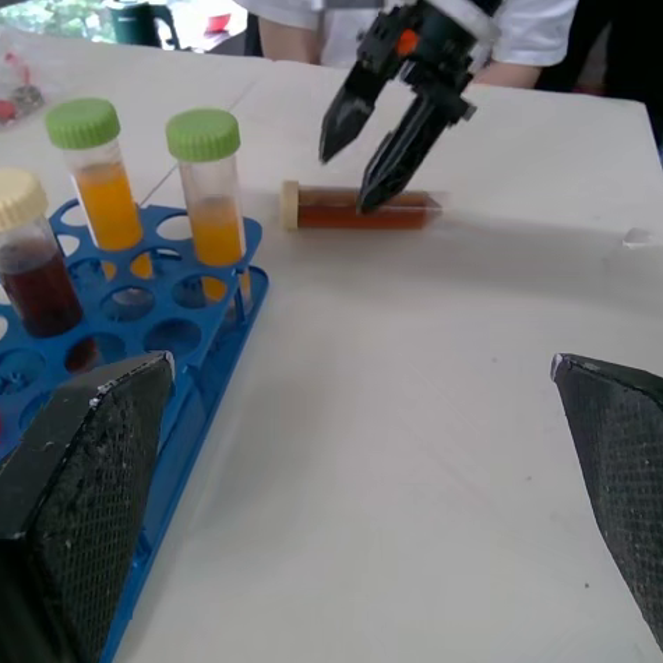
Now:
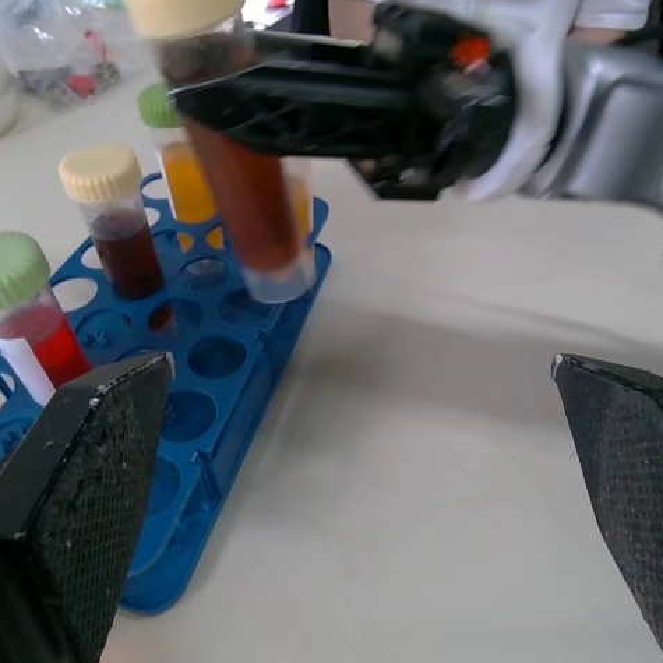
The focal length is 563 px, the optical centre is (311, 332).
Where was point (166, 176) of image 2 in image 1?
[83, 201]
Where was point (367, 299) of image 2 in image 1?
[307, 322]
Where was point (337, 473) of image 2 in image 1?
[280, 514]
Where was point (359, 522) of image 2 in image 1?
[305, 568]
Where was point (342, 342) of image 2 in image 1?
[282, 370]
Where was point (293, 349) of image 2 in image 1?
[230, 380]
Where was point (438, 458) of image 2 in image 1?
[388, 489]
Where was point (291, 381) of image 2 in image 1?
[228, 415]
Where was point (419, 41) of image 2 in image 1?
moved
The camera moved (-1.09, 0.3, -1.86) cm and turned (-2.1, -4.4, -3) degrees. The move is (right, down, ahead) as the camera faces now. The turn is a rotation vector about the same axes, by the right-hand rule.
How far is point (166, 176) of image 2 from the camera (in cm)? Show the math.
Same point in image 1: (83, 201)
Lens distortion: small
Without the rotation = (83, 201) rotated by (2.1, 4.4, 3) degrees = (137, 172)
Disparity in x = 137 - 166 = -29 px
Pixels from centre = 137 - 311 = -174 px
Depth = (focal length * move right - pixels from centre * move ahead) / disparity = (563 * (-1.09) - (-174) * (-1.86)) / (-29) = (-613.67 - 323.64) / (-29) = -937.31 / (-29) = 32.3 cm
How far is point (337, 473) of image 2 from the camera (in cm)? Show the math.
Same point in image 1: (280, 514)
Lens distortion: small
Without the rotation = (280, 514) rotated by (2.1, 4.4, 3) degrees = (315, 490)
Disparity in x = 315 - 337 = -22 px
Pixels from centre = 315 - 311 = 4 px
Depth = (focal length * move right - pixels from centre * move ahead) / disparity = (563 * (-1.09) - 4 * (-1.86)) / (-22) = (-613.67 - (-7.44)) / (-22) = -606.23 / (-22) = 27.6 cm
